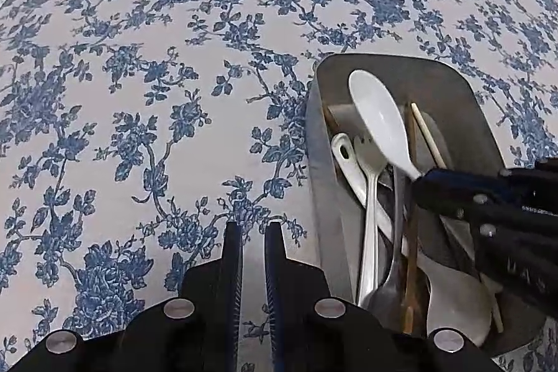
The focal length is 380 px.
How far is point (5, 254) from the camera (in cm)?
20.9
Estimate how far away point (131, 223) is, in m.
0.232
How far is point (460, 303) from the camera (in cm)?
19.3
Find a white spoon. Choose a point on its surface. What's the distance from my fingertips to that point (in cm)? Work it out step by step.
Where the fingertips would meet: at (253, 238), depth ≈ 13.1 cm
White spoon: at (379, 115), depth ≈ 21.6 cm
Forward = object depth − fingertip depth = 21.6 − 13.1 = 8.5 cm
Right of the fingertips ≈ 7.4 cm
Down from the fingertips ≈ -4.9 cm
Distance = √(forward² + right² + down²) = √(8.5² + 7.4² + (-4.9)²) = 12.3 cm
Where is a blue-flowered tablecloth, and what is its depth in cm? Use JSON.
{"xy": [106, 90], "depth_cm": 29.7}
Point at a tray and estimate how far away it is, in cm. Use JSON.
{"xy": [460, 102], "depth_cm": 26.1}
